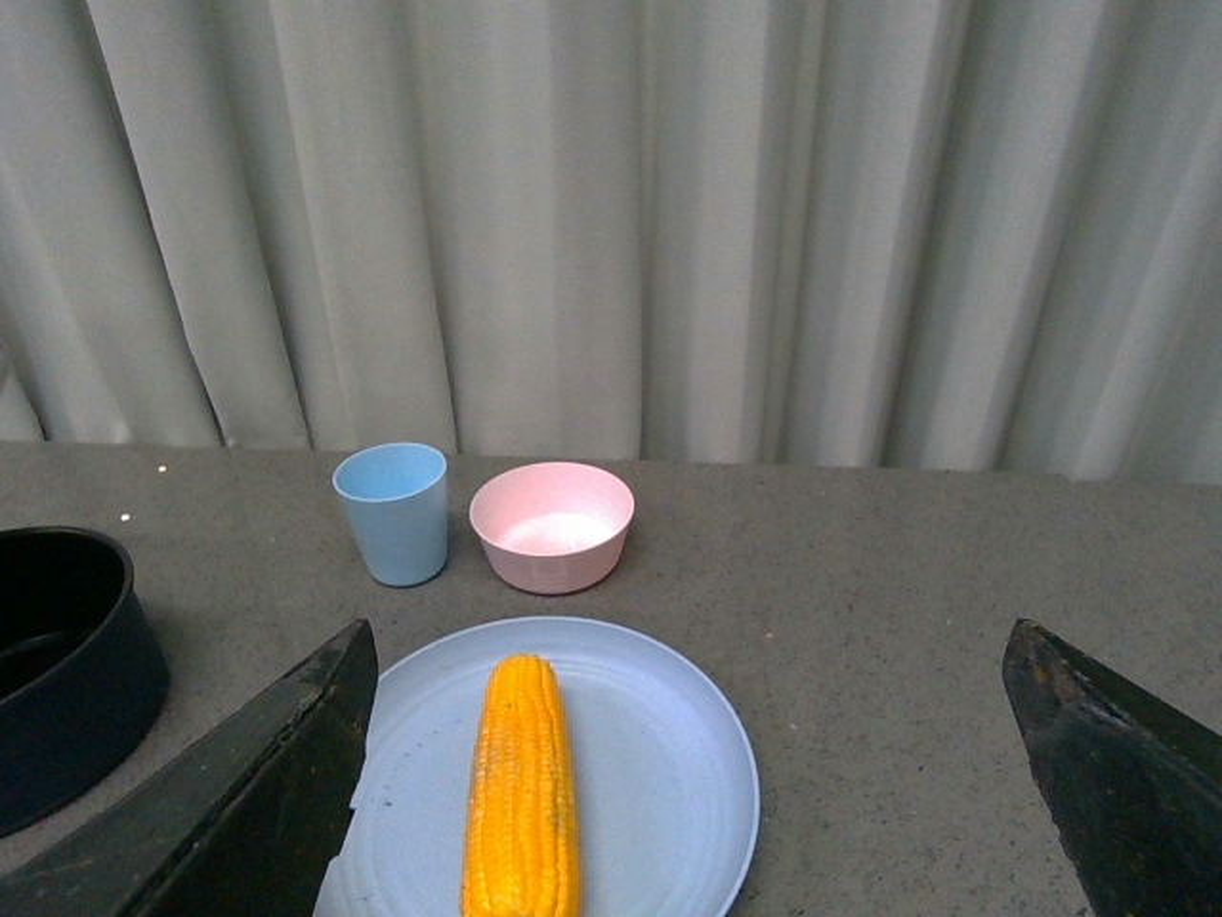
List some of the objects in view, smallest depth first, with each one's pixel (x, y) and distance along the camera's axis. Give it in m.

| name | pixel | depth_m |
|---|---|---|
| yellow corn cob | [522, 837] | 0.324 |
| black pot | [84, 669] | 0.384 |
| light blue plate | [667, 774] | 0.402 |
| blue cup | [394, 497] | 0.500 |
| gray curtain | [911, 234] | 0.595 |
| pink bowl | [550, 528] | 0.602 |

